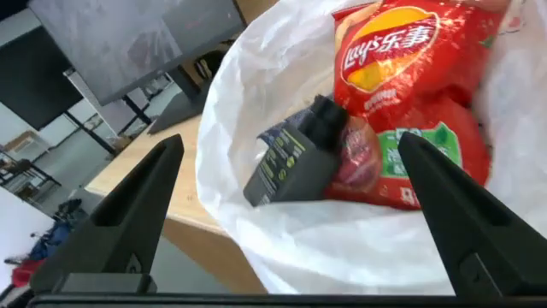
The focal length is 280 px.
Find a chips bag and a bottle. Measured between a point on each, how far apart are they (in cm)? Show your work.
Chips bag: at (413, 44), depth ~ 20.3 cm
Bottle: at (297, 168), depth ~ 20.8 cm
Offset in the image plane ~ 12.4 cm
Depth offset = 20.8 - 20.3 = 0.5 cm
Distance = sqrt(offset in the image plane**2 + depth offset**2) = sqrt(12.4**2 + 0.5**2) = 12.4 cm
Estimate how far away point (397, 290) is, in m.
0.15
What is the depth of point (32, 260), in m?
2.35
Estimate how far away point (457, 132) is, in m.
0.18
